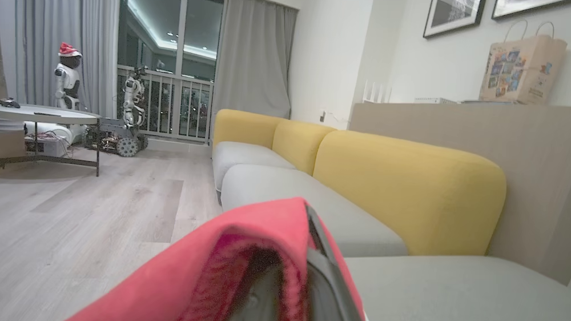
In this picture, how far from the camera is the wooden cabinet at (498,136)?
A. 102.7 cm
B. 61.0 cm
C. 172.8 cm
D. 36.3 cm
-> A. 102.7 cm
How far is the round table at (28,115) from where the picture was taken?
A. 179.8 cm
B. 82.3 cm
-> A. 179.8 cm
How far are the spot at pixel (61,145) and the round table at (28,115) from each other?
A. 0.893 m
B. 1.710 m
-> A. 0.893 m
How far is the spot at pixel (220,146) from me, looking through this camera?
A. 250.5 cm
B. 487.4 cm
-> A. 250.5 cm
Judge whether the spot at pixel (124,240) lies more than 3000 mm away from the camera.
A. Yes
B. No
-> B. No
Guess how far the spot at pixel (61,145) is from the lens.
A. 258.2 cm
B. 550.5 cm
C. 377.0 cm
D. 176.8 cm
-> A. 258.2 cm
